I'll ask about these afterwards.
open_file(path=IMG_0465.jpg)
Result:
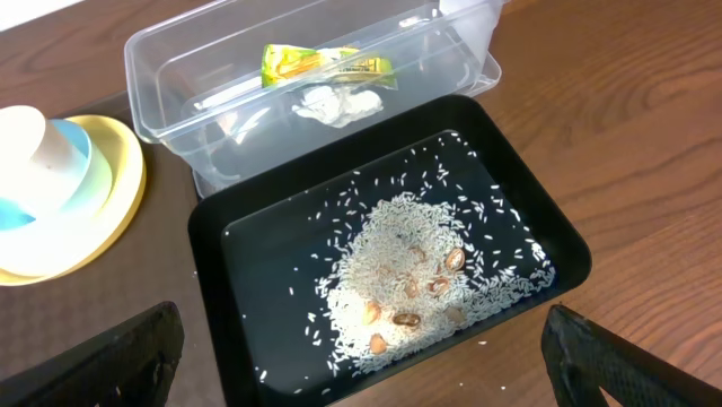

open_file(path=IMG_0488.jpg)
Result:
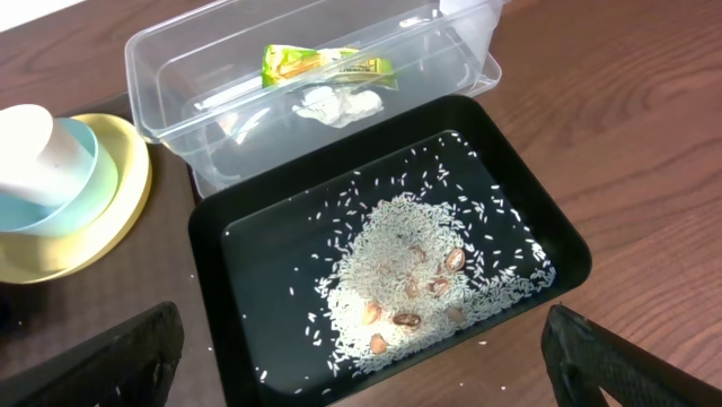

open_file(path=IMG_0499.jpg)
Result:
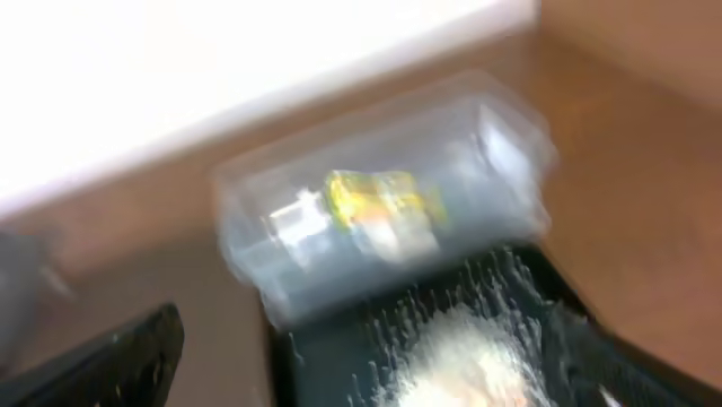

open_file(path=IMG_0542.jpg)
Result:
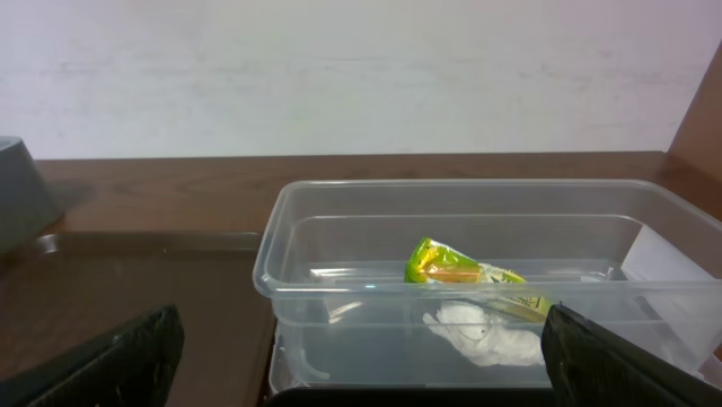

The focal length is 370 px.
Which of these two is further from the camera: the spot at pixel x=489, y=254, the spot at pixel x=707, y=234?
the spot at pixel x=489, y=254
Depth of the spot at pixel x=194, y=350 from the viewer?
28.1 cm
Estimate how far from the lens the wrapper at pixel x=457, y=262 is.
27.7 cm
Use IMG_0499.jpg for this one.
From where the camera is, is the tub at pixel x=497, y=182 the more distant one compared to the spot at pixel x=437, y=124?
no
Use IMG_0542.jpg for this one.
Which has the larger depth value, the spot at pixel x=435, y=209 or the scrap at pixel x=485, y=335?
the spot at pixel x=435, y=209
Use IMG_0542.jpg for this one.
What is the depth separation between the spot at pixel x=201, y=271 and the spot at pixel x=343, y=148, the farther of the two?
26.1 cm
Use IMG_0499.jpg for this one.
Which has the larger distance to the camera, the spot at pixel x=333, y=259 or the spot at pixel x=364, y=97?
the spot at pixel x=364, y=97
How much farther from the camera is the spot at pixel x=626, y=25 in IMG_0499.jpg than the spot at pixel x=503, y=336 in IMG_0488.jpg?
24.8 cm
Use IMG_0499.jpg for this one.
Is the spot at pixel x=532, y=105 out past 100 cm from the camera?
no
